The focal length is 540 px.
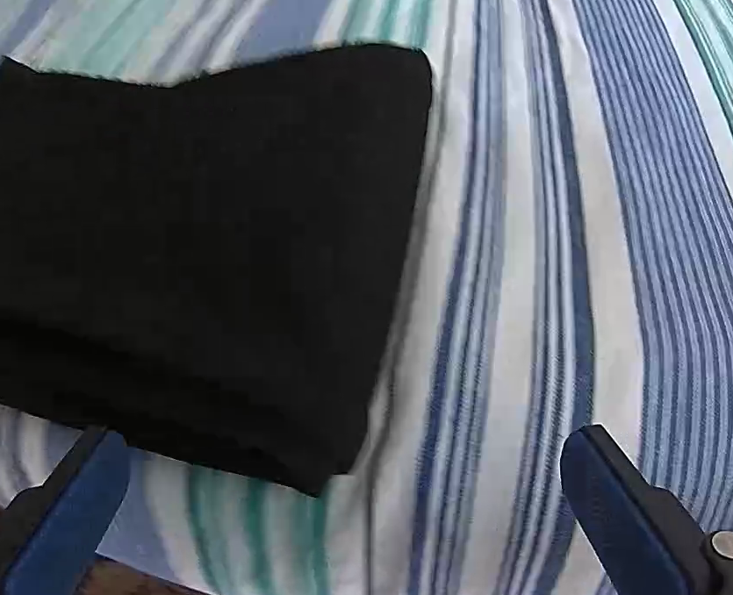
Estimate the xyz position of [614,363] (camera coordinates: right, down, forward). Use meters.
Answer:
(0.078, 0.021, 0.158)

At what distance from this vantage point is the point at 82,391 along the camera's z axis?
0.171 meters

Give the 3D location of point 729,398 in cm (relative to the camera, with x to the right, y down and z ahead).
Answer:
(11.6, 3.3, 14.2)

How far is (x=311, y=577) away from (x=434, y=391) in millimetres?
72

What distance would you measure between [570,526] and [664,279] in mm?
91

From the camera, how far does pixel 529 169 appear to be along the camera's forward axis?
7.91 inches

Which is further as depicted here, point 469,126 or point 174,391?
point 469,126

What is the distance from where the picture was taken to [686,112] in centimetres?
20.6

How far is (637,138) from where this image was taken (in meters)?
0.203

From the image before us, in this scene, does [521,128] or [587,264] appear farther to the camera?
[521,128]

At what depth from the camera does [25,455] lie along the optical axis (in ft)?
0.579

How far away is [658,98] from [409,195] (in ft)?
0.439

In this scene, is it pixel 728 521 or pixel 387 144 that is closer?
pixel 728 521

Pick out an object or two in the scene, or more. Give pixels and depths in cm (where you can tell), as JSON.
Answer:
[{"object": "striped bedspread", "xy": [686, 114], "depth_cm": 20.6}, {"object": "black pants", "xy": [159, 237]}]

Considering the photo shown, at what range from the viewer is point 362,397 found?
0.508 ft

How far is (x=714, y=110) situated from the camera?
0.670 ft

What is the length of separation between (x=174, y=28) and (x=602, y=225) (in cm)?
30.8

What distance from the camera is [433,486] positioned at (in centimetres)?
14.7
